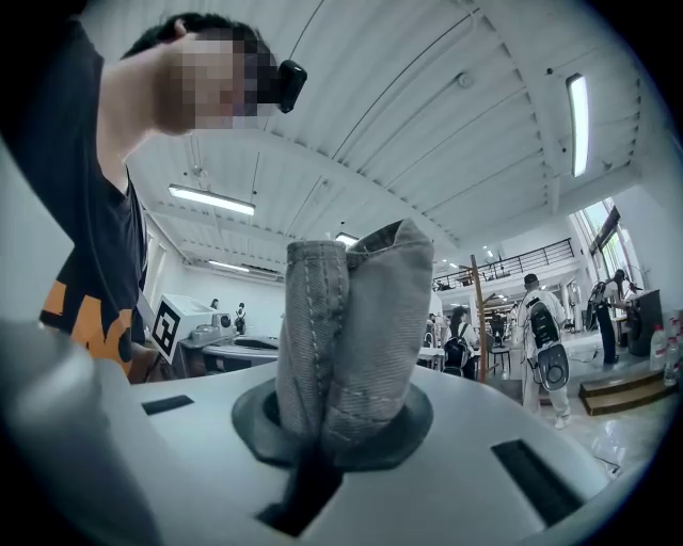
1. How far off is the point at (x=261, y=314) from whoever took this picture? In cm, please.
Estimated at 445.4 cm.
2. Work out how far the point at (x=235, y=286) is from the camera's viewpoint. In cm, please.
The point at (x=235, y=286) sits about 433.6 cm away.
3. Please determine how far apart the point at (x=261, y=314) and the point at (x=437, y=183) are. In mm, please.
5070 mm or so.
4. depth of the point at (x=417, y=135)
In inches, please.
I'd estimate 47.2 in.
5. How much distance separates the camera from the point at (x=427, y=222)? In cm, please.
I'd say 239.9 cm.
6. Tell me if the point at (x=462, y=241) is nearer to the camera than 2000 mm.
No
